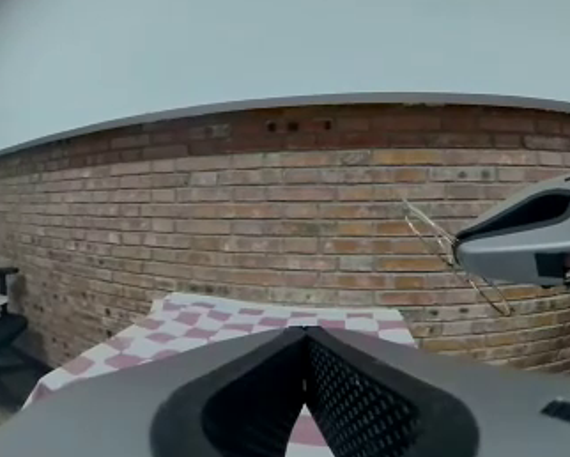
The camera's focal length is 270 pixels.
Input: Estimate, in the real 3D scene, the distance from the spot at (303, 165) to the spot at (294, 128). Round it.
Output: ~13 cm
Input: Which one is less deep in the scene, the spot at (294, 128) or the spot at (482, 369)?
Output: The spot at (482, 369)
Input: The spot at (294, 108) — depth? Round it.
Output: ~86 cm
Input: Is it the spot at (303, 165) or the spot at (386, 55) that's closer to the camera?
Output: The spot at (386, 55)
